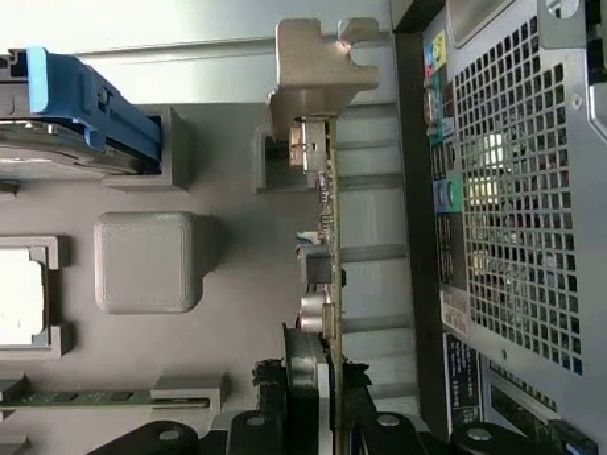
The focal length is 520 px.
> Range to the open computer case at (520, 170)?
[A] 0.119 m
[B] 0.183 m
B
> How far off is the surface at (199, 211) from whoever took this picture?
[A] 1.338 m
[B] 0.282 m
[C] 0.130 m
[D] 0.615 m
B
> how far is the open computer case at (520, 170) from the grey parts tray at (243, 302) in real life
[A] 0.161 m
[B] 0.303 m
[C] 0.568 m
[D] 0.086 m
A
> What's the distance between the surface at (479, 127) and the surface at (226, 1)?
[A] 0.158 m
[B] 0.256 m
A
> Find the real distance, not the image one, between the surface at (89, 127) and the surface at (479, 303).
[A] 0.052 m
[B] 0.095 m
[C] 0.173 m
C
